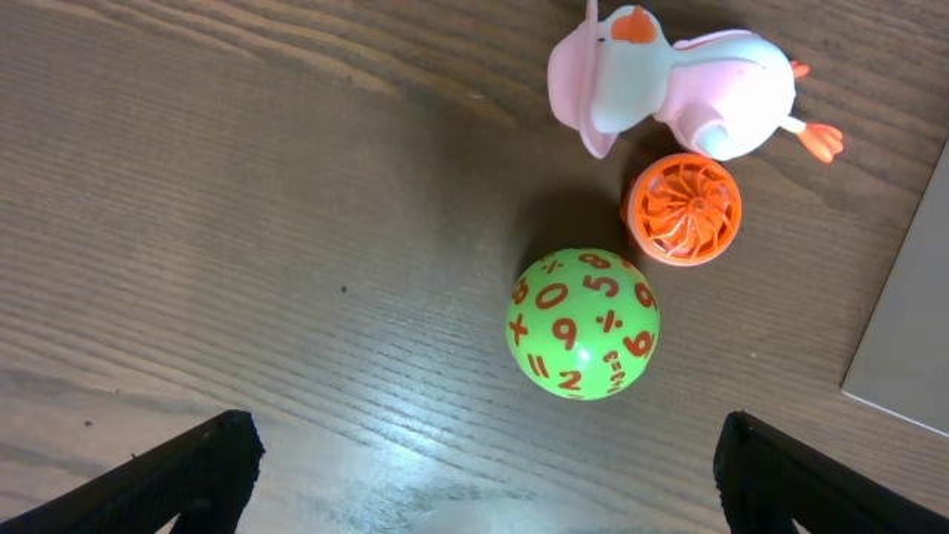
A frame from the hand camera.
[request] How far must the end effector travel sideways and vertically to aim directly at the pink-white duck toy located at x=709, y=82?
[reply] 0.095 metres right and 0.054 metres up in the end effector's frame.
[request] Work out how far the gripper fingertips are from the ball located at x=584, y=309.
[reply] The ball located at x=584, y=309 is 0.098 metres away.
[request] Distance the end effector must still advance to draw level with the pink-white duck toy located at x=709, y=82?
[reply] Looks like 0.139 metres.
